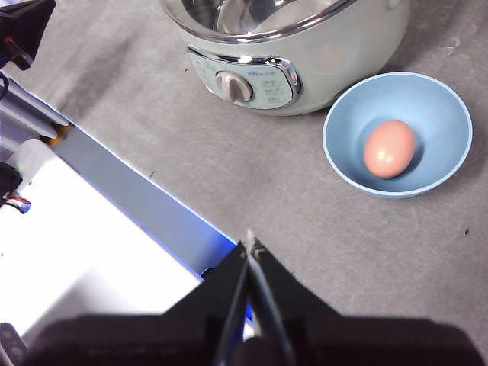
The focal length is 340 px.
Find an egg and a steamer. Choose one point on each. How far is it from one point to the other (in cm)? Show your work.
Egg: pixel (389, 149), depth ≈ 31.5 cm
Steamer: pixel (335, 53), depth ≈ 30.4 cm
Difference in the image plane ≈ 9.8 cm
Depth difference = 31.5 − 30.4 = 1.1 cm
Straight-line distance = √(difference in the image plane² + depth difference²) = √(9.8² + 1.1²) = 9.9 cm
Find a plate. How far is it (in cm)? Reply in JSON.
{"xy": [442, 123], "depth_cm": 32.0}
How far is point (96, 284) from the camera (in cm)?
40.6
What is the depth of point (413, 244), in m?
0.315
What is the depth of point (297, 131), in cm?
39.5
